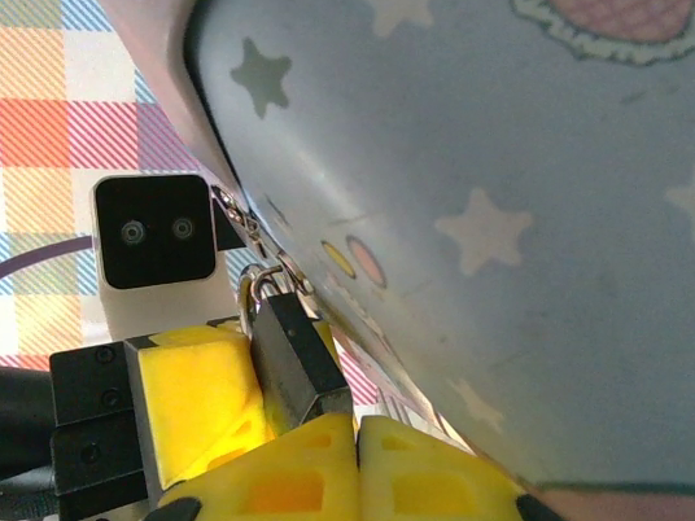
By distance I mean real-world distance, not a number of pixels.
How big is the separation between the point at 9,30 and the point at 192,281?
628 mm

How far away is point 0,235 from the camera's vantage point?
0.657 meters

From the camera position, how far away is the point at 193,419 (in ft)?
0.383

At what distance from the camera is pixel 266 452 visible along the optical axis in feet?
0.250

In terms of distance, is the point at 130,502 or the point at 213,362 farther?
the point at 130,502

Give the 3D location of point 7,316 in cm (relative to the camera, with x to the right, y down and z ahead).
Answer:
(-44.4, 7.4, 66.1)

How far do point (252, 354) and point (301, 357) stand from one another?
25 millimetres

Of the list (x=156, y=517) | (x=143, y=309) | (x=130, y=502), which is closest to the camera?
(x=156, y=517)

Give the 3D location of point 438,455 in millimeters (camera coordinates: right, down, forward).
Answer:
(13, 28, 75)

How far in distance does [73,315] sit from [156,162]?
23.1cm

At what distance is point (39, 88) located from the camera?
2.092 ft

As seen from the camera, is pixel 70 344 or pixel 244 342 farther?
pixel 70 344

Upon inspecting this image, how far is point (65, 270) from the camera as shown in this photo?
66.8cm

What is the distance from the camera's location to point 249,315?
5.09 inches

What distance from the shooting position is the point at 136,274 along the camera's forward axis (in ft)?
0.625

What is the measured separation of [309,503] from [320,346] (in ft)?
0.121

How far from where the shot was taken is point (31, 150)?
64.7 cm

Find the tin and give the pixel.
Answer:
(524, 196)
